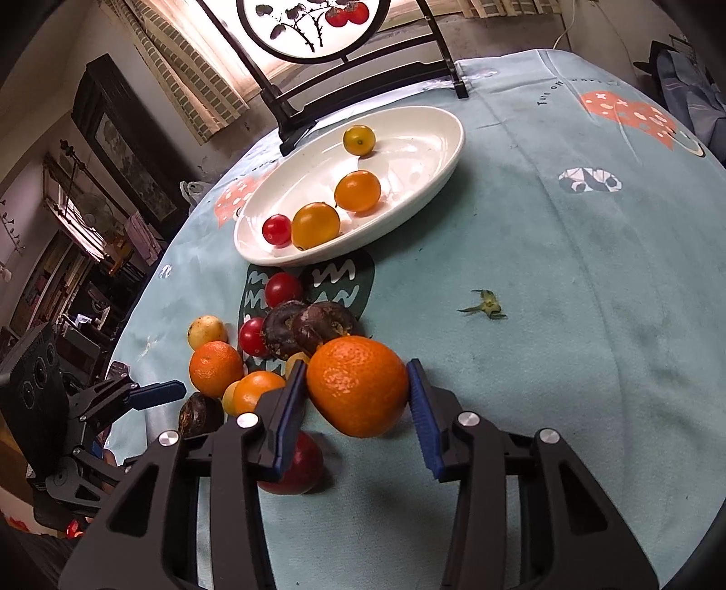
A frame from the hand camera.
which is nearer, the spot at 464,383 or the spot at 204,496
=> Weighing the spot at 464,383 against the spot at 204,496 for camera distance, the nearer is the spot at 464,383.
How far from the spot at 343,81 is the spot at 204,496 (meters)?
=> The distance from the spot at 204,496 to the spot at 343,81 is 1.255 m.
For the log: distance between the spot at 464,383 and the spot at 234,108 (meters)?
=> The segment joining the spot at 464,383 and the spot at 234,108 has a length of 1.353 m.
